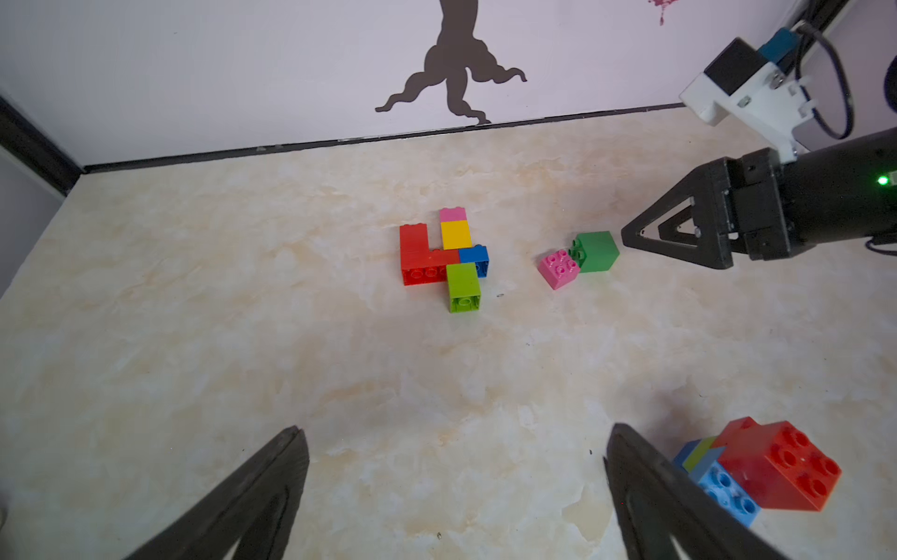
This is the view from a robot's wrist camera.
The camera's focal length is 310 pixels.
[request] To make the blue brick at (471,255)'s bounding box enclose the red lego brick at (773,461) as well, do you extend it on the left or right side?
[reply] right
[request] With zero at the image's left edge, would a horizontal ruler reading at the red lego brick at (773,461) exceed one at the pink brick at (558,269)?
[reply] yes
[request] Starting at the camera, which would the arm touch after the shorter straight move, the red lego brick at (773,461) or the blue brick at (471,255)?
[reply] the red lego brick
